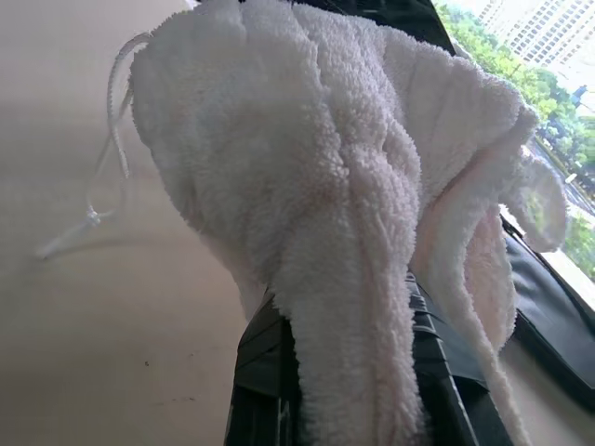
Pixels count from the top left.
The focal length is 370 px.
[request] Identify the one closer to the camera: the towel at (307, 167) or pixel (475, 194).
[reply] the towel at (307, 167)
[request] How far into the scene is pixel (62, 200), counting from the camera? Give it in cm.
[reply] 19.3 cm
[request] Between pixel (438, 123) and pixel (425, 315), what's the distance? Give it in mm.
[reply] 64 mm
